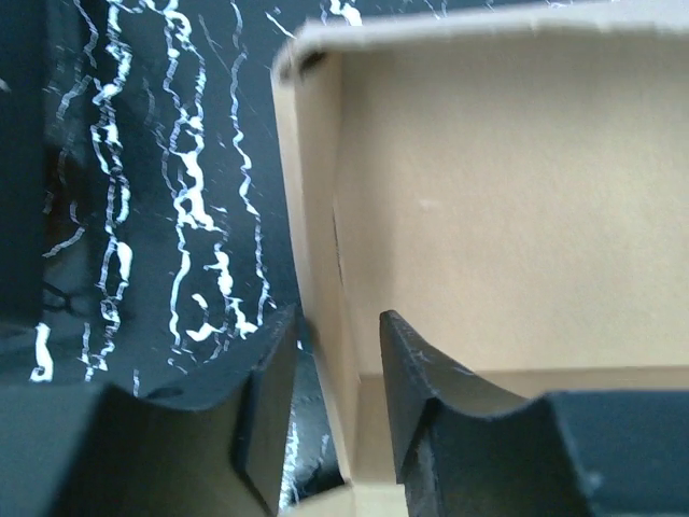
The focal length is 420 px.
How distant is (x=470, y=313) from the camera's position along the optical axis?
197 millimetres

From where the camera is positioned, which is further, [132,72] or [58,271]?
[132,72]

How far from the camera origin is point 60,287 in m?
0.280

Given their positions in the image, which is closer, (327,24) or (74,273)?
(74,273)

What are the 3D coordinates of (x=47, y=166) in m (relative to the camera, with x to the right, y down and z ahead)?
(-0.221, -0.071, 0.307)

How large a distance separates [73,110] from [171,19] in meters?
0.105

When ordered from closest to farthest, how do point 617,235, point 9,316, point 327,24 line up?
point 617,235 < point 9,316 < point 327,24

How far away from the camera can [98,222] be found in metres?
0.290

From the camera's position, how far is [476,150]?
171 millimetres

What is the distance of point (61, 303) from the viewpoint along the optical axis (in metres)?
0.277

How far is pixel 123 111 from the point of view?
12.35 inches

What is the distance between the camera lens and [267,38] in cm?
31.7

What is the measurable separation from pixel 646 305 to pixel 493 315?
0.068 meters

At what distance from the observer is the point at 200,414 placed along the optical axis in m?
0.057

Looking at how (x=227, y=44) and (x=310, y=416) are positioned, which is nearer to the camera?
(x=310, y=416)

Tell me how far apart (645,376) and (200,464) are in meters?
0.213

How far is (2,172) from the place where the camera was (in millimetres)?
243

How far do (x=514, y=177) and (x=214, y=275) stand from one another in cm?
18.8

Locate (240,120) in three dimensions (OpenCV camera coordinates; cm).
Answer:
(-7.6, -10.2, 30.0)

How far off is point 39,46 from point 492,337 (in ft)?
1.201

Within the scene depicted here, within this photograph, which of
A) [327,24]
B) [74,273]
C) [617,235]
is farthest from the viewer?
[327,24]

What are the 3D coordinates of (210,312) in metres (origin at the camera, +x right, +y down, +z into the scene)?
(-0.086, 0.032, 0.264)

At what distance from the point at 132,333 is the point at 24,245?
8.1 cm
